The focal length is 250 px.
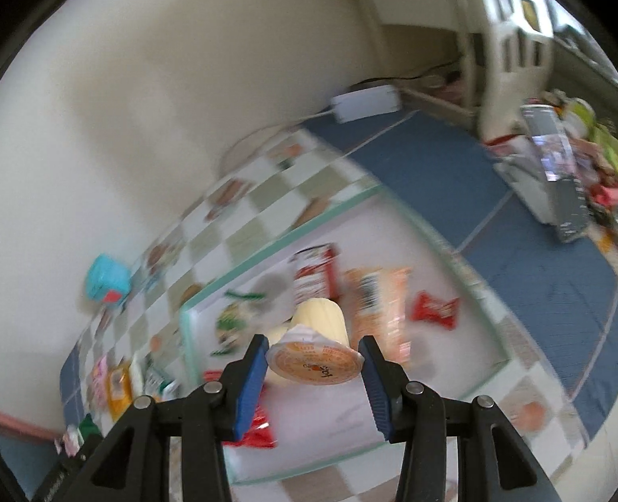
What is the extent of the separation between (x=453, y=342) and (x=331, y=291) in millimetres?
127

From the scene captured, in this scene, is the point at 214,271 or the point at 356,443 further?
the point at 214,271

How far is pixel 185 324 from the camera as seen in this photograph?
27.5 cm

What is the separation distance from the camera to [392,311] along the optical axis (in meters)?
0.190

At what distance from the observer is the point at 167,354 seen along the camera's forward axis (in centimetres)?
29.8

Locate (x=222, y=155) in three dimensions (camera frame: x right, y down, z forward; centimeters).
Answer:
(-16.6, -18.7, 43.2)

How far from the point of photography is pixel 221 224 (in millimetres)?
384

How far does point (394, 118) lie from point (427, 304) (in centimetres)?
34.1

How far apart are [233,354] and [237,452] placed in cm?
11.7

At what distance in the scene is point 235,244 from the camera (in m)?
0.349

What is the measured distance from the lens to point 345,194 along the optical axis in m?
0.318

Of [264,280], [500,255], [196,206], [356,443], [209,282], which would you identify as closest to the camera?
[356,443]

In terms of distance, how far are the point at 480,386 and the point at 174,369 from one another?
36.7cm

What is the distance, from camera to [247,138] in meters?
0.433

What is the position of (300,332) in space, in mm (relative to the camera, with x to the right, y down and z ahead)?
(-4, 36, 106)

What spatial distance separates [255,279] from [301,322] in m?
0.191

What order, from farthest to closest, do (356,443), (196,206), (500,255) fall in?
(196,206), (500,255), (356,443)

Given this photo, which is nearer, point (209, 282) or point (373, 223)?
point (373, 223)

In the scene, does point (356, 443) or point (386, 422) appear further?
point (356, 443)

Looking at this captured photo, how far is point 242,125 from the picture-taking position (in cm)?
41.2

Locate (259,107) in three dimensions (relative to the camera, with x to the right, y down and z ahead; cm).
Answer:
(-9.3, -27.4, 40.4)

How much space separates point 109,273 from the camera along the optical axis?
1.228ft

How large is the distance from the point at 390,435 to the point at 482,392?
0.177 m
